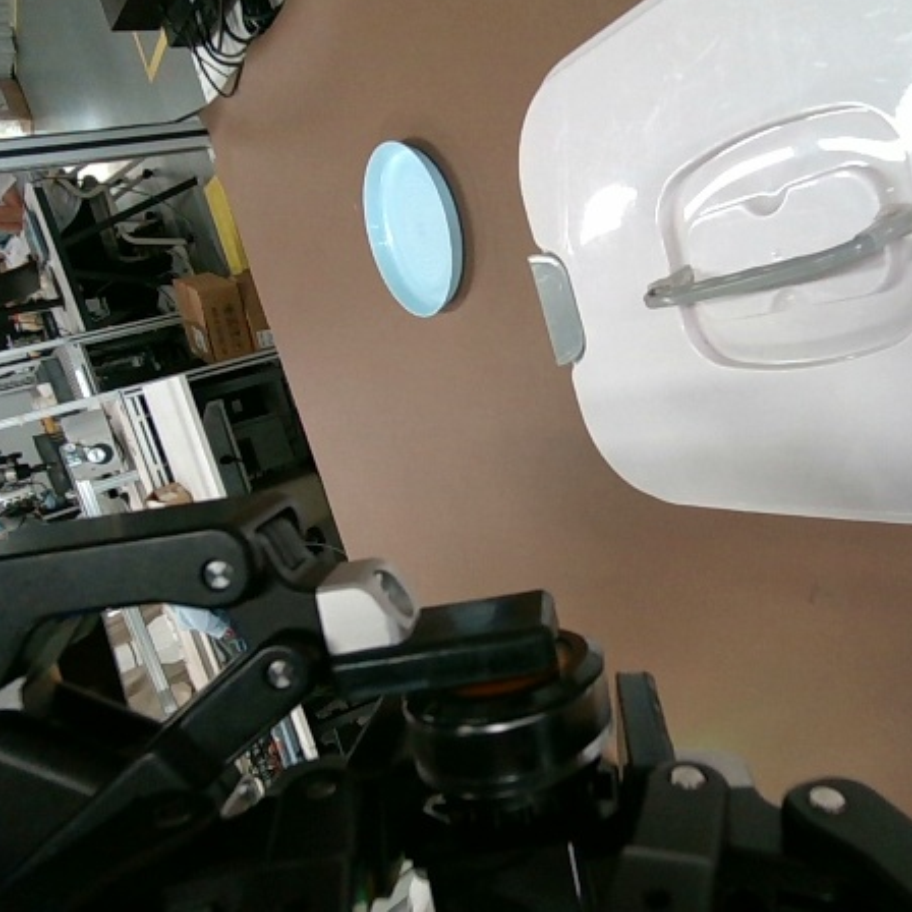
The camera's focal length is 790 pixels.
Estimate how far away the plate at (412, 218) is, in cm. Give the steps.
Real span ~ 18.1 cm
Edges: (396, 143), (430, 314)
Span in pixels = sqrt((430 - 396)**2 + (314 - 143)**2) = 174 px
Distance from the camera = focal length * real span / span in pixels = 790 * 18.1 / 174 = 82.2 cm
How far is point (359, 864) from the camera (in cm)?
9.8
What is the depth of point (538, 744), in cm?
12.3
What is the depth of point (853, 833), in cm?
10.0
